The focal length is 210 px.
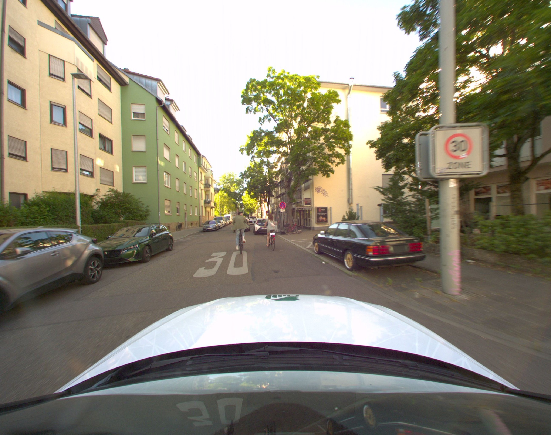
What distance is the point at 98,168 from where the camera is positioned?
16176 mm

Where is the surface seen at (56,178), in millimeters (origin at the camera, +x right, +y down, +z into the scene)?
(-13049, -2188, 12065)

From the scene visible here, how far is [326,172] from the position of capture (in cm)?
1905

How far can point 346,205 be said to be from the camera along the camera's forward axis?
20955 mm

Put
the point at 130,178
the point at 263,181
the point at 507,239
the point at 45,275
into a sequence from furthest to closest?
1. the point at 263,181
2. the point at 130,178
3. the point at 507,239
4. the point at 45,275

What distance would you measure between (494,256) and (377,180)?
1701cm

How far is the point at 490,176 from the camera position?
1274 centimetres

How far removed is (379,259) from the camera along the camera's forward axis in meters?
5.08

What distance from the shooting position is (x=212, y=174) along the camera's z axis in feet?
161

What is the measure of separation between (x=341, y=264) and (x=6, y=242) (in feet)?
24.3

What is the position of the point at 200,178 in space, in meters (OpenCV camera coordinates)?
(-15.58, -7.40, 40.92)

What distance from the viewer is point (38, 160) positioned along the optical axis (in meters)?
11.4

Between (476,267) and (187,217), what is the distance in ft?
98.8

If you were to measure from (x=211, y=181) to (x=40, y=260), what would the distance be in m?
45.0

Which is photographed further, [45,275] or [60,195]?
[60,195]

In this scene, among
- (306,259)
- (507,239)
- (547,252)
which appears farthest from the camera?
(306,259)

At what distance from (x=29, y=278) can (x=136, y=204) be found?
13.5 meters

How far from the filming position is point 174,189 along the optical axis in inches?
978

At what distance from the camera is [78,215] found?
1011 cm

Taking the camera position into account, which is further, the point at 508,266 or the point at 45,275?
the point at 508,266

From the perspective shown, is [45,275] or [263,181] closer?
[45,275]

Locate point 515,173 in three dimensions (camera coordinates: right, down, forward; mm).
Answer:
(8472, -1518, 7402)

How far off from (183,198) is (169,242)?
19755 mm
